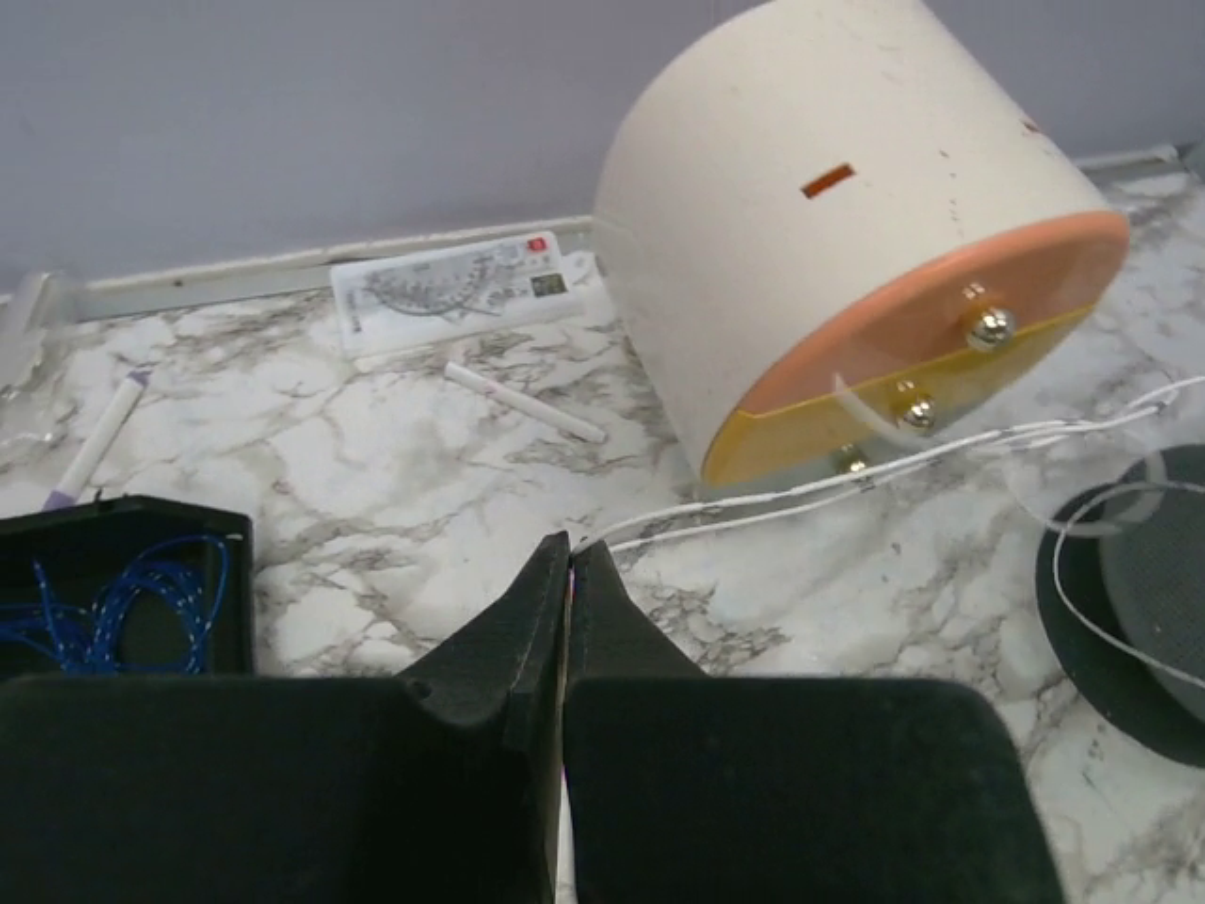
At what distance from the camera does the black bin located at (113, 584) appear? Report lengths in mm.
435 mm

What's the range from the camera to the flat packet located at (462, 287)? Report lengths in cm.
56.1 cm

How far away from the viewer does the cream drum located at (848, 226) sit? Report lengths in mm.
303 mm

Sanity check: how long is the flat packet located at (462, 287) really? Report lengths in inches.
6.8 in

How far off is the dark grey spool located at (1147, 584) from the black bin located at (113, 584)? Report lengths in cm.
62.1 cm

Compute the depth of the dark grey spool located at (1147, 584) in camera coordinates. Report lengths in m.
0.442 m

